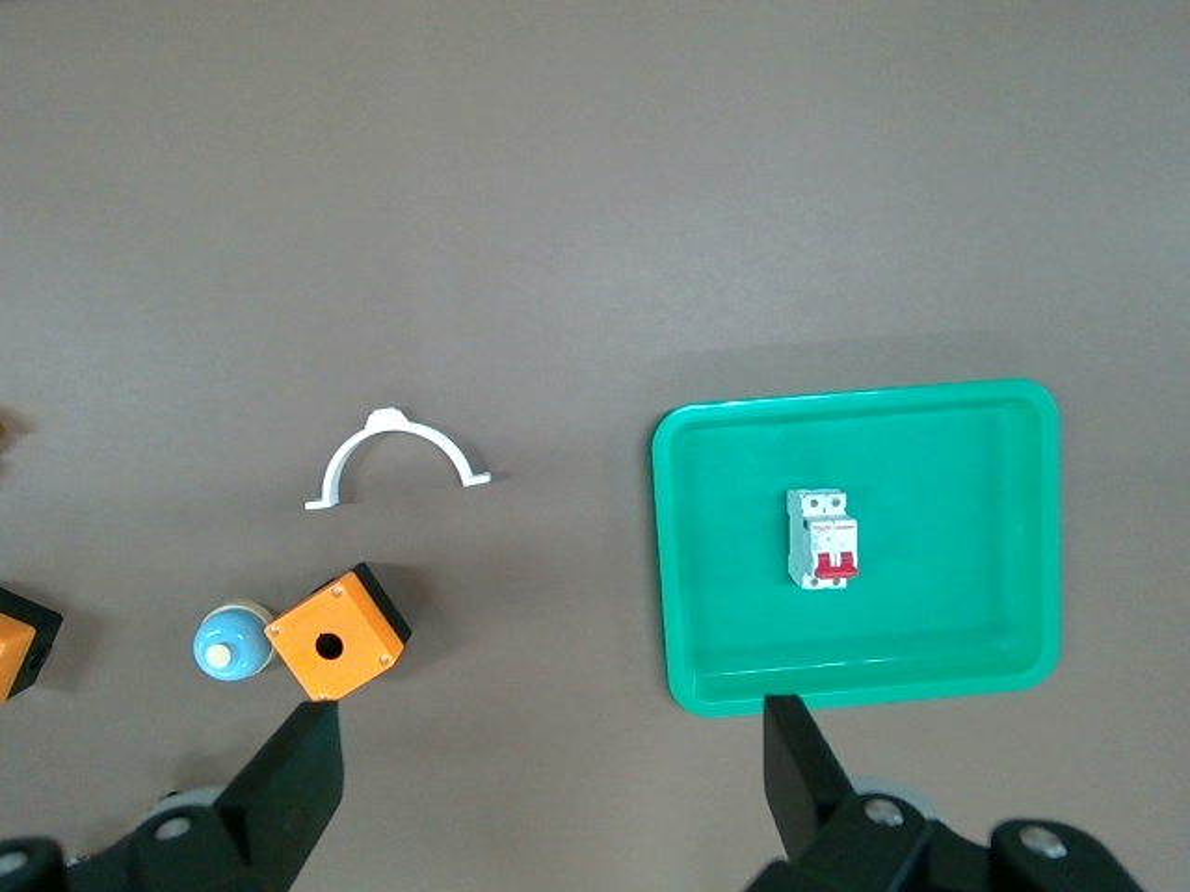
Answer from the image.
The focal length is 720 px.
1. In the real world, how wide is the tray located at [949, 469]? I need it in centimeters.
Around 32.6 cm, I'd say.
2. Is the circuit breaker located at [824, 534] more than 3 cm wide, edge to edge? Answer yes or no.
Yes
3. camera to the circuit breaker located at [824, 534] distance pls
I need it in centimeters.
It's 54.2 cm away.
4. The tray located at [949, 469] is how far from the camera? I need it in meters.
About 0.603 m.
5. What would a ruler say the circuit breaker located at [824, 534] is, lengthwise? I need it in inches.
Best guess, 3.0 in.
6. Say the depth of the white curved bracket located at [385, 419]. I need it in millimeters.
578 mm from the camera.
